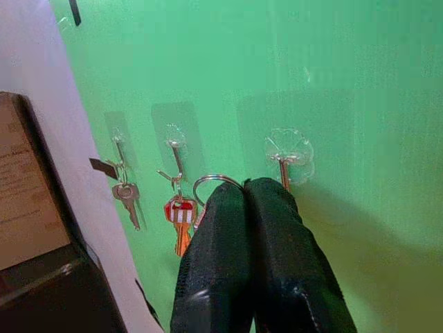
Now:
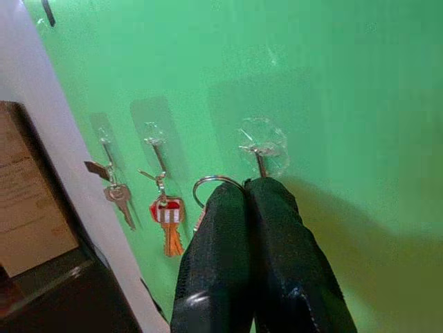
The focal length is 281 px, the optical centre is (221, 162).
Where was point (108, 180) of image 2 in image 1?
[116, 178]
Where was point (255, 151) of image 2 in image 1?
[280, 159]
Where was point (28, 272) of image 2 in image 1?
[16, 266]
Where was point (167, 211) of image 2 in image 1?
[180, 211]
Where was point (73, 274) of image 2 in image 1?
[64, 271]
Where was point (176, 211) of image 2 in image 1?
[189, 212]
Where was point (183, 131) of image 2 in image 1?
[206, 136]
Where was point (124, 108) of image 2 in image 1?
[145, 109]
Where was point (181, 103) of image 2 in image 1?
[208, 109]
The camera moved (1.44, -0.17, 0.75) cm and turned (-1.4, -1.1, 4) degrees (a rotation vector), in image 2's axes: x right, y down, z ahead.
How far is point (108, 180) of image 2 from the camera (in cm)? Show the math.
Same point in image 1: (116, 178)
Lens distortion: small
Without the rotation = (116, 178) rotated by (1.4, 1.1, -4) degrees = (123, 178)
Shift in x = 123 - 108 = 15 px
Pixels from centre = 123 - 221 = -98 px
Depth = (focal length * move right - pixels from centre * move ahead) / shift = (281 * 1.44 - (-98) * 0.75) / 15 = (404.64 - (-73.5)) / 15 = 478.14 / 15 = 31.9 cm
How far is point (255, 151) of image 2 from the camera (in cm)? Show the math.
Same point in image 1: (280, 159)
Lens distortion: small
Without the rotation = (280, 159) rotated by (1.4, 1.1, -4) degrees = (285, 148)
Shift in x = 285 - 255 = 30 px
Pixels from centre = 285 - 221 = 64 px
Depth = (focal length * move right - pixels from centre * move ahead) / shift = (281 * 1.44 - 64 * 0.75) / 30 = (404.64 - 48) / 30 = 356.64 / 30 = 11.9 cm
